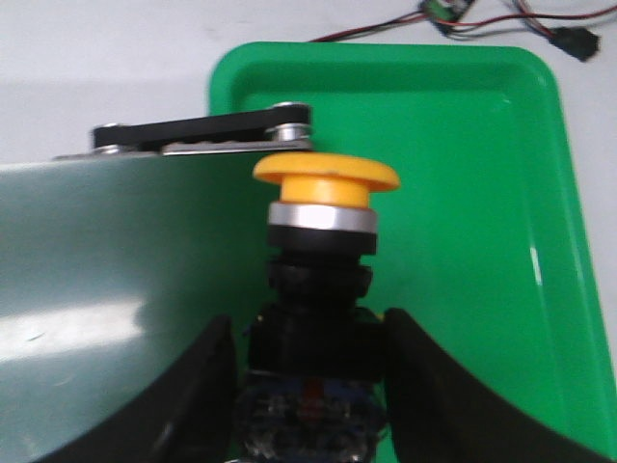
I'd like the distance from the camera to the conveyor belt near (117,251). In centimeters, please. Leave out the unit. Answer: 22.8
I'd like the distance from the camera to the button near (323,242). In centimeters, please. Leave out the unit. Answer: 10.5
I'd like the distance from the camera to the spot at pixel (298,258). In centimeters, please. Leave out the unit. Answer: 10.8
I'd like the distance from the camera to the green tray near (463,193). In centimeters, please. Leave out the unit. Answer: 36.0
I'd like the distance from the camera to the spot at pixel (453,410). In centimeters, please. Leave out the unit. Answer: 7.2
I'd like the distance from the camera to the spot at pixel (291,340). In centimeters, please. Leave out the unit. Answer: 10.1
